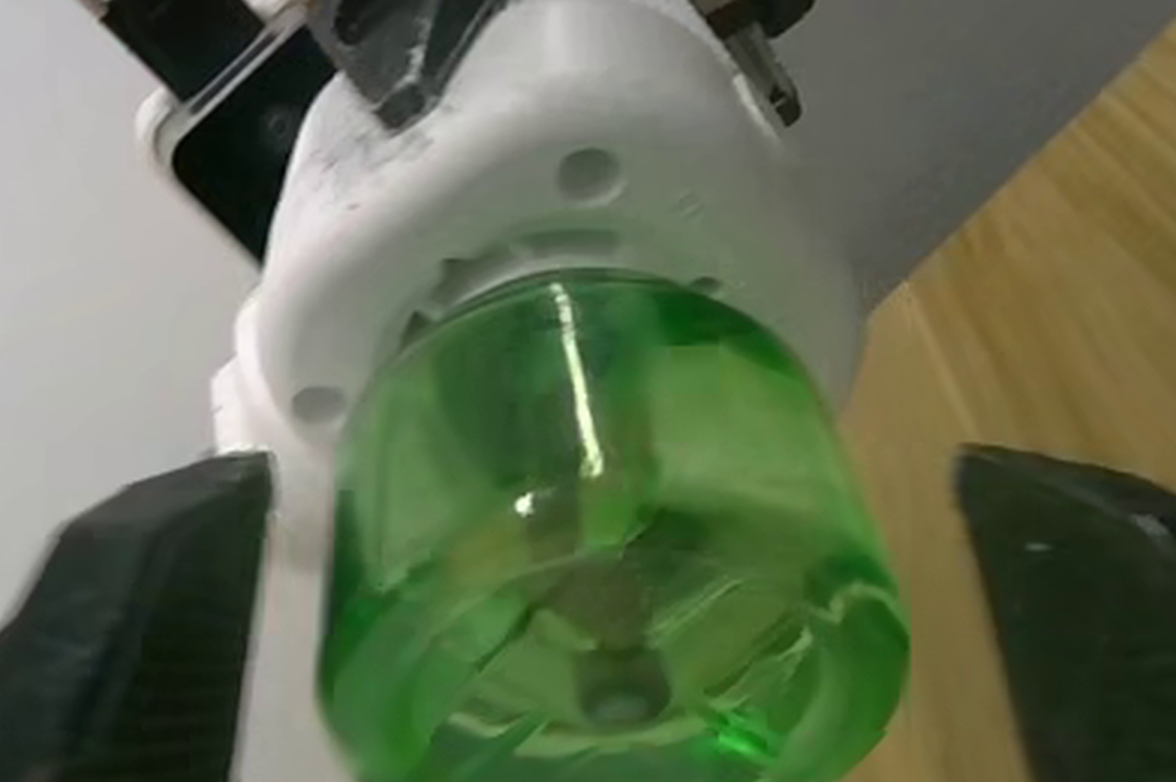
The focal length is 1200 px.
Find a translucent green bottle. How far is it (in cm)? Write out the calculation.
Location: (618, 633)
Edge pixels: (319, 671), (849, 476)
Span in pixels = √((849 − 319)² + (671 − 476)²) = 565 px
Physical span ≈ 4.4 cm
Depth = focal length × physical span ÷ span in pixels = 1200 × 4.4 ÷ 565 = 9.3 cm
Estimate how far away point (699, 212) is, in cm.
10.7
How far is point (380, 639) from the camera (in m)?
0.091
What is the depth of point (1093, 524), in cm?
8.2
